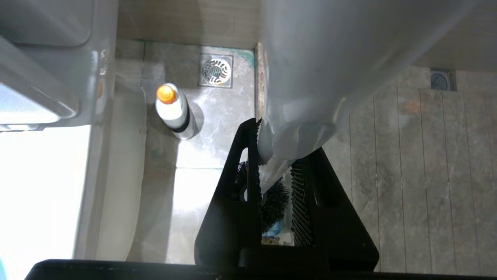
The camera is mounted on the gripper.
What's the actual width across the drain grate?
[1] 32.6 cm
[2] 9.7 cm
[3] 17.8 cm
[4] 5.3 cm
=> 2
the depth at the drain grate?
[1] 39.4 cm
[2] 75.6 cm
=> 2
